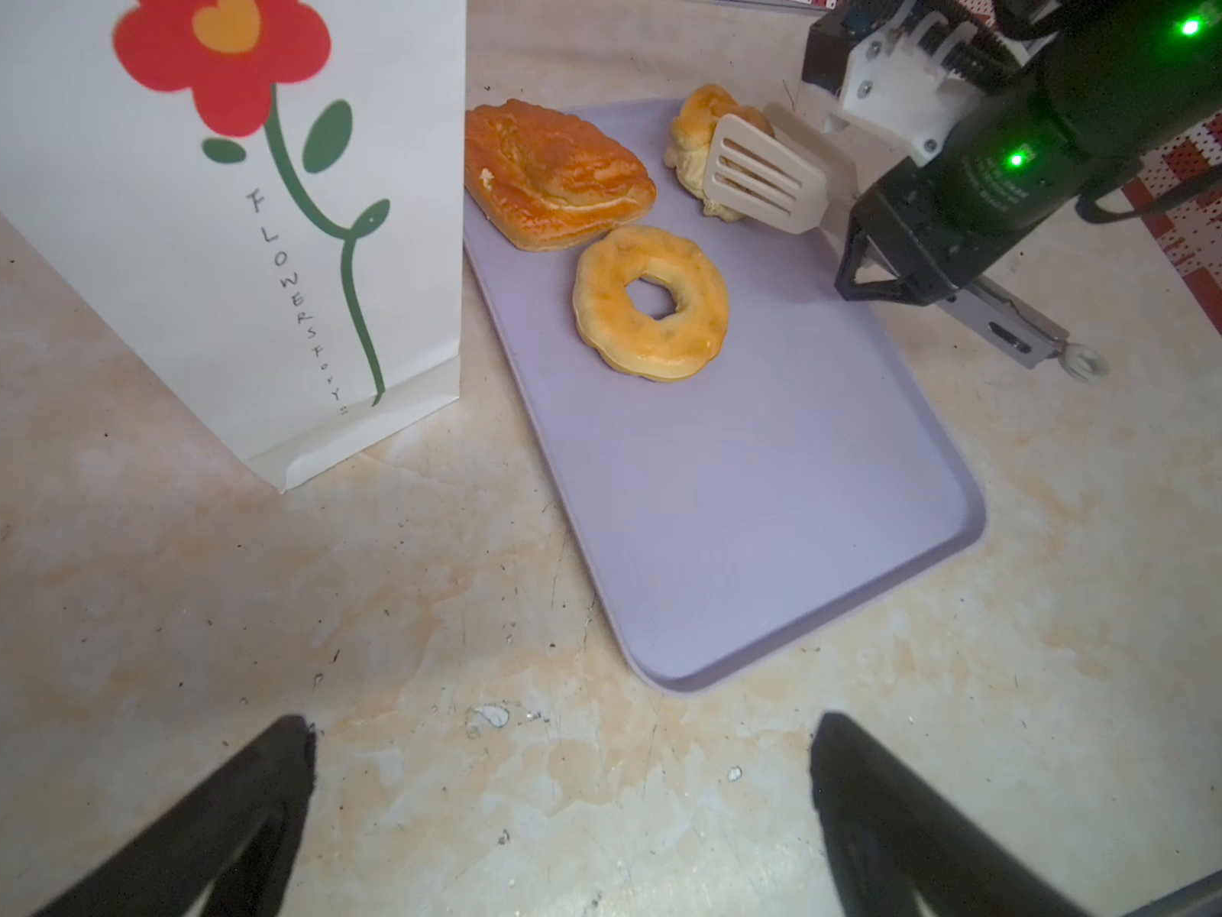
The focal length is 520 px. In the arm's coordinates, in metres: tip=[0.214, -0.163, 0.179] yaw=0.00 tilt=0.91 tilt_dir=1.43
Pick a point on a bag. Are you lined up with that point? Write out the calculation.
Bag: pixel (173, 239)
Where the gripper would land if it went straight down: (493, 723)
Error right in the image ≈ -0.096 m
Error up in the image ≈ 0.107 m
Image right, in the arm's axes = (cos(yaw), sin(yaw)) = (cos(0.00), sin(0.00)) = (1.000, 0.000)
Image up, in the arm's axes = (-sin(yaw), cos(yaw)) = (0.000, 1.000)
Move = error right · image right + error up · image up = -0.096 · (1.000, 0.000) + 0.107 · (0.000, 1.000) = (-0.096, 0.107) m
Goal = tip + move = (0.214, -0.163) + (-0.096, 0.107) = (0.118, -0.056) m
Length of the move = √((-0.096)² + 0.107²) = 0.144 m
Lined up (within 0.02 m)? 0.144 ≥ 0.02, so no
